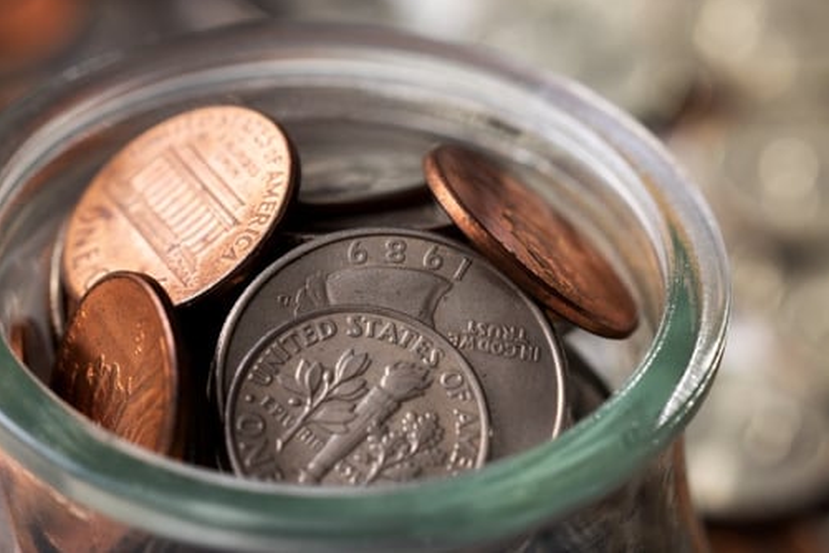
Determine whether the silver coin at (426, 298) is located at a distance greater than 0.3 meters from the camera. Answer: no
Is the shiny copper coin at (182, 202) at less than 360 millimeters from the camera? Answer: yes
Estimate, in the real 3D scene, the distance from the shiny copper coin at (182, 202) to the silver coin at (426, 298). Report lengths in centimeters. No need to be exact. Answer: 2 centimeters
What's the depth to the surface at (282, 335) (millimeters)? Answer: 148 millimeters
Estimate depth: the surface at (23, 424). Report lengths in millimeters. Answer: 139 millimeters
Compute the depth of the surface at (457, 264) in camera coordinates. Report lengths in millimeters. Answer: 154 millimeters
